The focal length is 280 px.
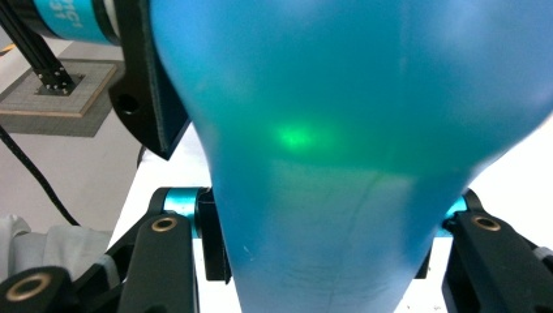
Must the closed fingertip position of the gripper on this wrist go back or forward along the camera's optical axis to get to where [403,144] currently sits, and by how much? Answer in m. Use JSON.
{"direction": "back", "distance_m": 0.071}

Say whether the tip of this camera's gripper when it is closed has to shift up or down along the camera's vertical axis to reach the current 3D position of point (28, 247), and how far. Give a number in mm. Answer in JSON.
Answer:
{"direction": "down", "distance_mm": 109}

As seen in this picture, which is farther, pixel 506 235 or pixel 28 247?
pixel 28 247

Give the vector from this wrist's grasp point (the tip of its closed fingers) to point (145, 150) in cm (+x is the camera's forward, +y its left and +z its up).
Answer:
(22.4, 16.4, 1.3)

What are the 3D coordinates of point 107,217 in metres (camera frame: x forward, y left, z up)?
(1.001, 0.598, -0.217)

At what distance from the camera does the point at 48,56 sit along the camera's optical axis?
130.8cm

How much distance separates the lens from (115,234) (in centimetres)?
26.9

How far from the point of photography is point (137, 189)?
300 millimetres

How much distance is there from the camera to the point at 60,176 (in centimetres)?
111.7

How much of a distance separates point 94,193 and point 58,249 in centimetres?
80.9

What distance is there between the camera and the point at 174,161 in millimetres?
326

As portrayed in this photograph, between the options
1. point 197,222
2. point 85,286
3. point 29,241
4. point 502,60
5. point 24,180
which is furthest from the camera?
point 24,180

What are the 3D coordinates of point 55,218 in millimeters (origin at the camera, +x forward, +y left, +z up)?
(1030, 808, -229)

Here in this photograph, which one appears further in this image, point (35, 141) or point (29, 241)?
point (35, 141)

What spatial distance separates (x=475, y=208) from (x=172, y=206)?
8.7cm

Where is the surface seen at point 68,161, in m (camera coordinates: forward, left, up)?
(1.165, 0.859, -0.021)

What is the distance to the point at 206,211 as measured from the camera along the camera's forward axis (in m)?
0.08

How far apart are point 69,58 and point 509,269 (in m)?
2.08

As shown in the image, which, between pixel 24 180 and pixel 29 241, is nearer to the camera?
pixel 29 241

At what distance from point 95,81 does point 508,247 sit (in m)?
1.77

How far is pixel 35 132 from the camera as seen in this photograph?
4.172 ft

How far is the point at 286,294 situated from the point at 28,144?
1.59 meters

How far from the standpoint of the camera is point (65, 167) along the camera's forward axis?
114.5 cm

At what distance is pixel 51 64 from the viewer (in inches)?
52.21

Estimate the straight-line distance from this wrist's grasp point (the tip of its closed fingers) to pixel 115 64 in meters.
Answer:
1.80

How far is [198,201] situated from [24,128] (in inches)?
65.23

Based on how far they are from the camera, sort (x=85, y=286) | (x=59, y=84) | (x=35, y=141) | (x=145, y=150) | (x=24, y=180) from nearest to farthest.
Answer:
(x=85, y=286) < (x=145, y=150) < (x=24, y=180) < (x=35, y=141) < (x=59, y=84)
